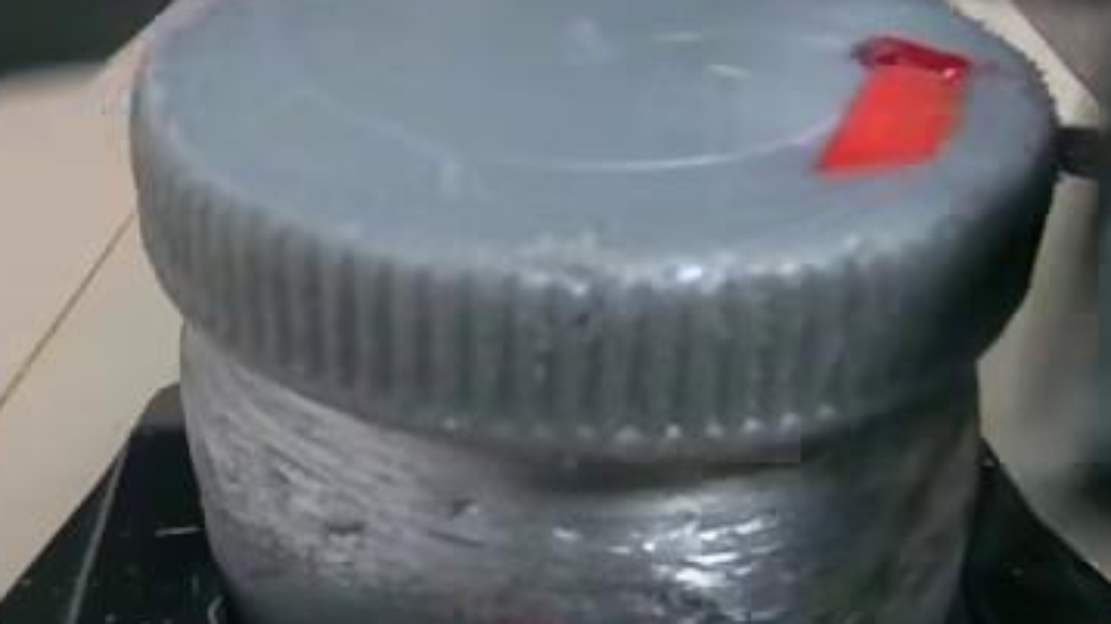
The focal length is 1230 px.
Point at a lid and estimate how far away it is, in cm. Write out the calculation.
Pixel: (482, 175)
Opposite edges: (133, 140), (1034, 237)
Apparent size = √((1034 − 133)² + (237 − 140)²) = 906 px
True size ≈ 4.3 cm
Distance from the camera = focal length × true size ÷ apparent size = 1230 × 4.3 ÷ 906 = 5.8 cm
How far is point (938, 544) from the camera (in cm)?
6.0
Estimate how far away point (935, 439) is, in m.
0.057
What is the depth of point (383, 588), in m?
0.058
